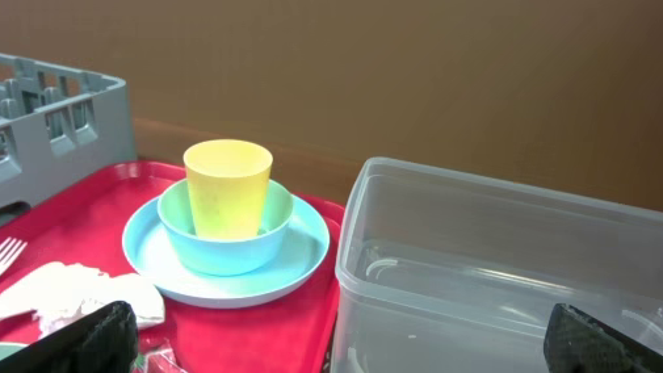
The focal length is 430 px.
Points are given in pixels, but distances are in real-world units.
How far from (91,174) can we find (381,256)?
0.324m

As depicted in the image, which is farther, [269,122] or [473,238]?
[269,122]

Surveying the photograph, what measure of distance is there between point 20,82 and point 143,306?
0.411 meters

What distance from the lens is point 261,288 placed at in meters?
0.354

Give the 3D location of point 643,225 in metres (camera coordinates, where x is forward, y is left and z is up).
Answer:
(0.369, -0.276, -0.034)

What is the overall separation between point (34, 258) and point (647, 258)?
1.767ft

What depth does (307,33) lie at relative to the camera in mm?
566

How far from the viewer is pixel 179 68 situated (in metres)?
0.628

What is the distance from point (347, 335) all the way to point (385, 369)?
0.122ft

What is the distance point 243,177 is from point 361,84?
0.295 m

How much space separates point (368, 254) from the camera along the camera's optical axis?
420mm

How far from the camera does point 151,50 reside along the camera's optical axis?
2.045 feet

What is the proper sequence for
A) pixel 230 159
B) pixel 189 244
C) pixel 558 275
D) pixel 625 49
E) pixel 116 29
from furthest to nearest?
pixel 116 29
pixel 625 49
pixel 558 275
pixel 230 159
pixel 189 244

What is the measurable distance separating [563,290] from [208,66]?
531 millimetres

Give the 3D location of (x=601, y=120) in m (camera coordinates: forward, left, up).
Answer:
(0.540, -0.353, 0.086)

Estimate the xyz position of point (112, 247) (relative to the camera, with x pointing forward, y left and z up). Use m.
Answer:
(0.391, 0.198, -0.055)

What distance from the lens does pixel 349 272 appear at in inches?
9.66

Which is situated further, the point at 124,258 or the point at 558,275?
the point at 558,275

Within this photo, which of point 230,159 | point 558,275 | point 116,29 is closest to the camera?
point 230,159

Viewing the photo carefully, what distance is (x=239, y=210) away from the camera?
0.364 meters

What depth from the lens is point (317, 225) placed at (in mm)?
432

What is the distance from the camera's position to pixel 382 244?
0.429 m

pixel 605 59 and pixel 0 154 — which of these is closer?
pixel 0 154
